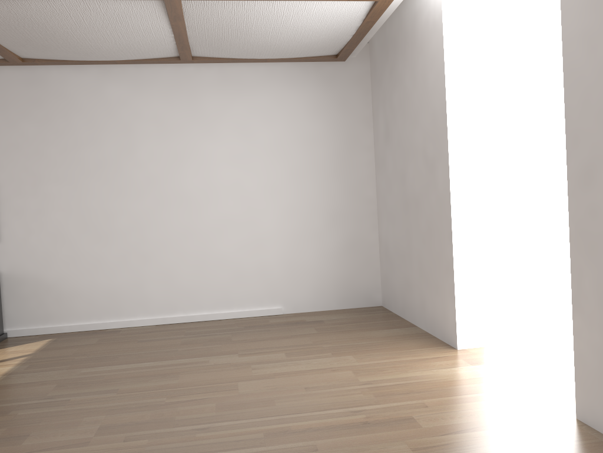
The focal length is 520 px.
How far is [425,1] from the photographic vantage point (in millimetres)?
3720

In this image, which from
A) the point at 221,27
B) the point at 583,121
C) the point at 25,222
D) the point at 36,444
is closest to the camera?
the point at 583,121

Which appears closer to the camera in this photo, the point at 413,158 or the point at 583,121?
the point at 583,121

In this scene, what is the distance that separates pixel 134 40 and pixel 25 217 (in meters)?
1.96

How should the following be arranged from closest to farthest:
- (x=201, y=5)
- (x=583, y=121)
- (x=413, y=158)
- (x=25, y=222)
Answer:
(x=583, y=121), (x=201, y=5), (x=413, y=158), (x=25, y=222)

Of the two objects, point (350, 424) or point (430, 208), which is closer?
point (350, 424)

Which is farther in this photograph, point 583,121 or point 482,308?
point 482,308

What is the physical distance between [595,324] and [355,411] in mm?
1146

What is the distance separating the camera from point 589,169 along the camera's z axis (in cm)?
216

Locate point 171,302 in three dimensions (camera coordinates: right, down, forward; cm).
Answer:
(-122, 72, 490)

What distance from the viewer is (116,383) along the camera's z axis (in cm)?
321

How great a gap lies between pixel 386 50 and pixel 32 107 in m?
3.20

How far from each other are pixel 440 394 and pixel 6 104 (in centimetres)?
434

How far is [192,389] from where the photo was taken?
3.02 meters

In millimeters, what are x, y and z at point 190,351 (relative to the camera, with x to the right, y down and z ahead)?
(-822, 923, 3869)

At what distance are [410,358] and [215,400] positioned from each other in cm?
130

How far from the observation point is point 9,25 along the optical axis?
352 centimetres

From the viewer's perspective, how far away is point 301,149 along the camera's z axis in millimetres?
5055

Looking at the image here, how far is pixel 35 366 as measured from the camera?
12.1ft

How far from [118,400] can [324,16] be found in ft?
9.28

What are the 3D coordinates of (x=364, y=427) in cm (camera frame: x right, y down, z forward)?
(28, 91, 237)

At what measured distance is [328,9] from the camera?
3585mm

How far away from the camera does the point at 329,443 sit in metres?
2.22
